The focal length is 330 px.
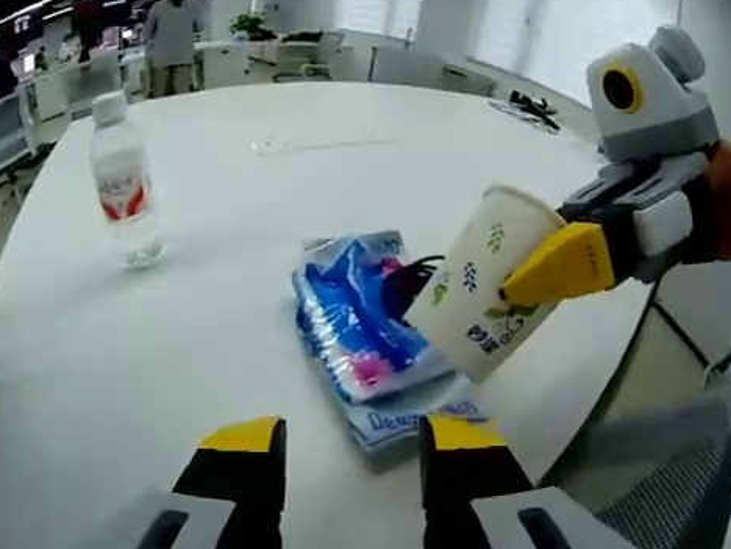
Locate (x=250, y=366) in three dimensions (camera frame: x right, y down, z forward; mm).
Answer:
(-89, 72, 239)

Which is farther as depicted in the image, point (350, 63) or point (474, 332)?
point (350, 63)

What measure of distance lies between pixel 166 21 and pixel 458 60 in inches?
102.10

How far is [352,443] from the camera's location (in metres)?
0.209

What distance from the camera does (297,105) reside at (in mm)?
764

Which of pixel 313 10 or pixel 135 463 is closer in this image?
pixel 135 463

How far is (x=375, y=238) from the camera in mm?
332

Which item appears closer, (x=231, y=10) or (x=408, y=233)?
(x=408, y=233)

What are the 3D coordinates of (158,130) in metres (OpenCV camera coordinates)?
(-0.442, -0.311, 0.561)

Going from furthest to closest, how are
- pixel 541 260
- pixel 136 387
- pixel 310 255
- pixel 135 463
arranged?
1. pixel 310 255
2. pixel 136 387
3. pixel 135 463
4. pixel 541 260

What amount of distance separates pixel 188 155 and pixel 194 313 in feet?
1.177

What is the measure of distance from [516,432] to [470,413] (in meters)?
0.051

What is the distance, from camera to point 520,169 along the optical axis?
2.272 ft

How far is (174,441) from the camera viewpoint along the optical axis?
7.10 inches

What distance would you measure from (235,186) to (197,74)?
9.541 ft

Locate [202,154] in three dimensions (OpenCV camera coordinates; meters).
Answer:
(-0.279, -0.208, 0.492)

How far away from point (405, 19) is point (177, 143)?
3575mm

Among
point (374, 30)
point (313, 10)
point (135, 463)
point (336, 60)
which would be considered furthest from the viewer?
point (313, 10)

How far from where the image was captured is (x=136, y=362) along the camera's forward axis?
0.215m

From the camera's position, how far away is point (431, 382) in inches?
9.76

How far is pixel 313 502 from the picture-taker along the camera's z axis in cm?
17.3

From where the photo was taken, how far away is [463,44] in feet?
8.134

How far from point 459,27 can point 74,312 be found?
11.370 ft
